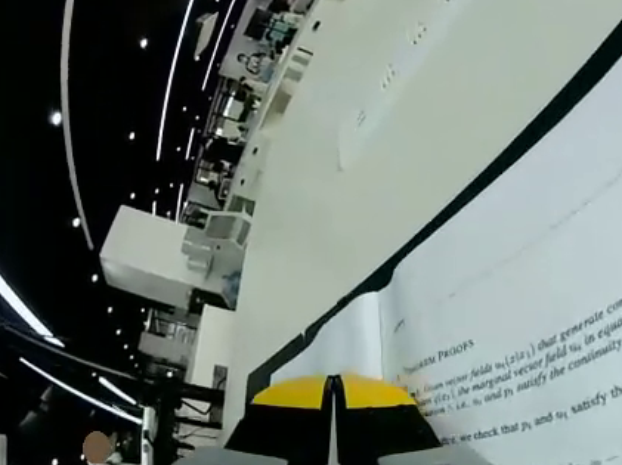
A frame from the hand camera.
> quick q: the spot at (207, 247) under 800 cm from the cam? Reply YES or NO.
YES
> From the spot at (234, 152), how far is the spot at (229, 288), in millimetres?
1992 mm
